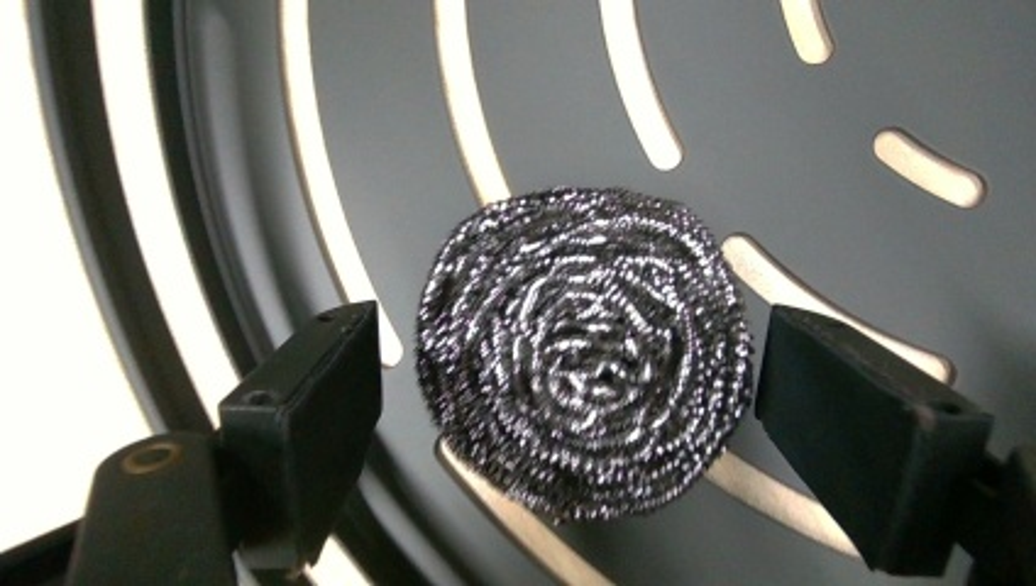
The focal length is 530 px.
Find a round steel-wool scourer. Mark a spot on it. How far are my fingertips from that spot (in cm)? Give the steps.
Where the fingertips would meet: pixel (559, 323), depth ~ 11.2 cm
Round steel-wool scourer: pixel (585, 343), depth ~ 8.8 cm
Forward = object depth - fingertip depth = 8.8 - 11.2 = -2.4 cm
Right of the fingertips ~ 0.2 cm
Down from the fingertips ~ 0.2 cm
Straight-line distance = sqrt(forward**2 + right**2 + down**2) = sqrt((-2.4)**2 + 0.2**2 + 0.2**2) = 2.4 cm
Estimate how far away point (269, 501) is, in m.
0.067
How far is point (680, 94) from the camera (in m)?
0.125
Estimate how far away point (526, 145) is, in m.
0.128
